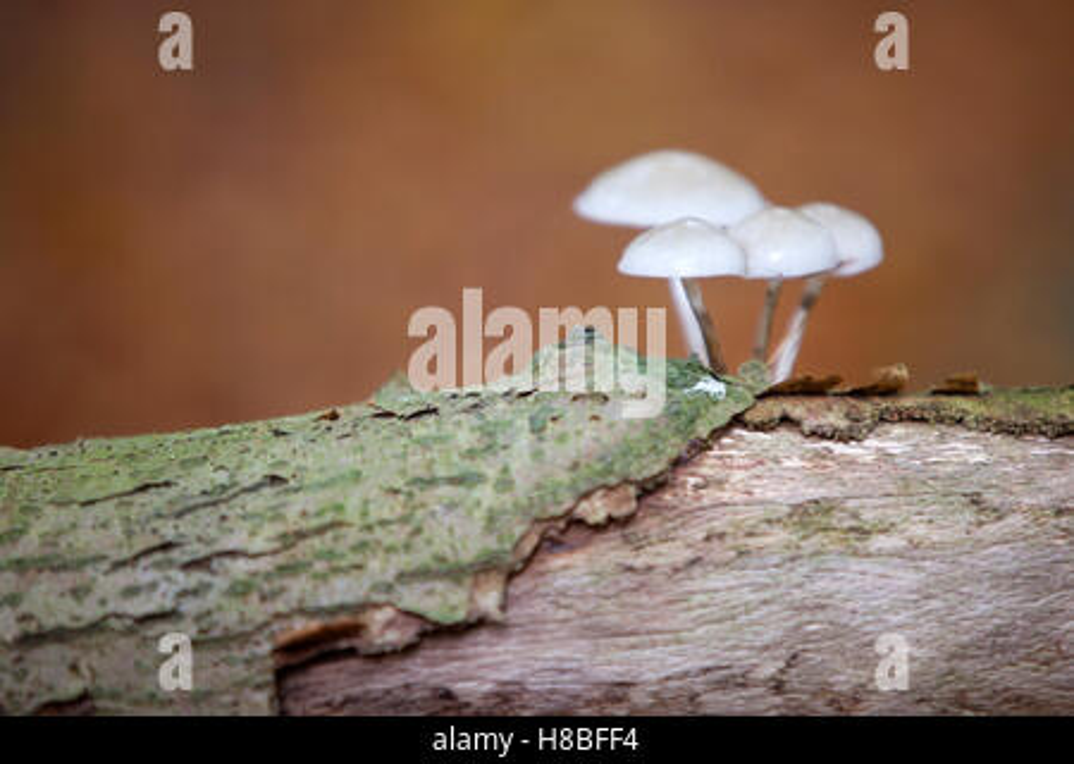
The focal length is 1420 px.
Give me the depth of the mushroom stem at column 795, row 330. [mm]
It's roughly 344 mm from the lens.
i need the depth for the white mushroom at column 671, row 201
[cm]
The camera is 32.9 cm from the white mushroom at column 671, row 201.
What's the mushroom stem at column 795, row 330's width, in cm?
0.4 cm
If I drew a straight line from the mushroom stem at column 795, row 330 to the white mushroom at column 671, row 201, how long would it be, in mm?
Just about 46 mm.
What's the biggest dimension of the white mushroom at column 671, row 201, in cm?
It's about 5.1 cm long.
